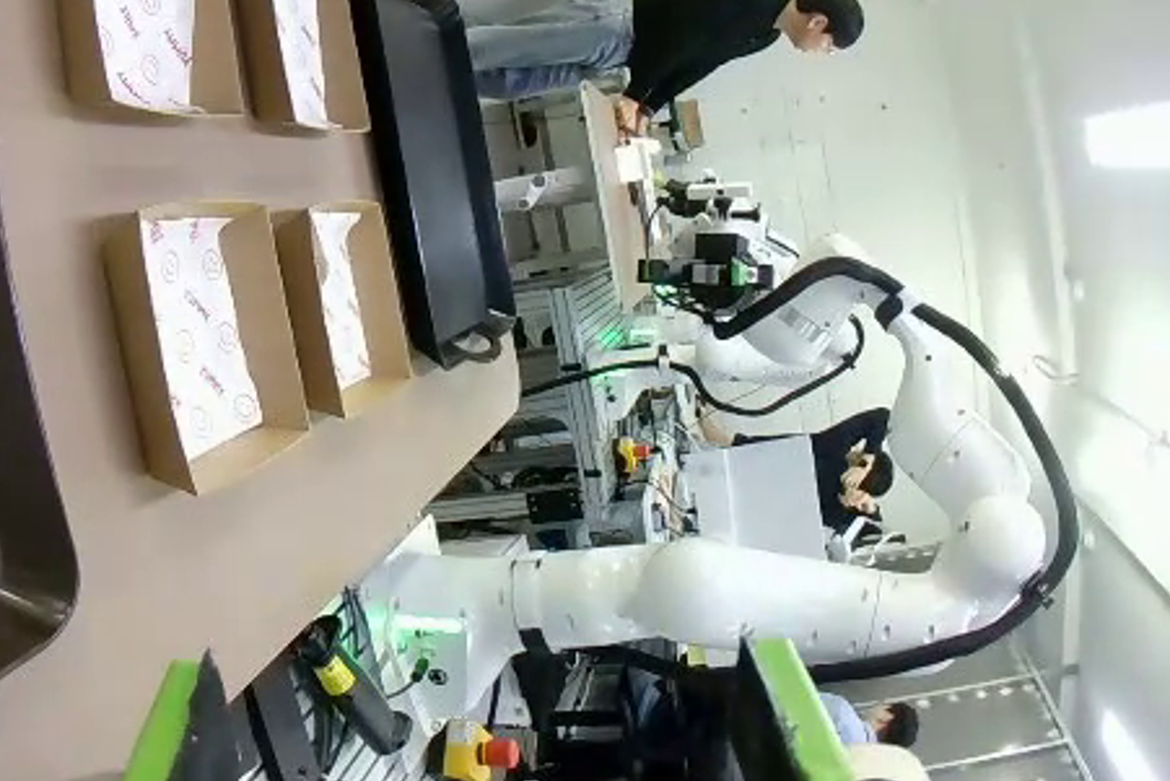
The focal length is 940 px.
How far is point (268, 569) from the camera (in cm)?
54.5
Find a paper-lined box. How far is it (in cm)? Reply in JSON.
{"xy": [193, 276], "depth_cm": 50.9}
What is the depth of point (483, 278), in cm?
103.4
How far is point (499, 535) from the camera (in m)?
2.632
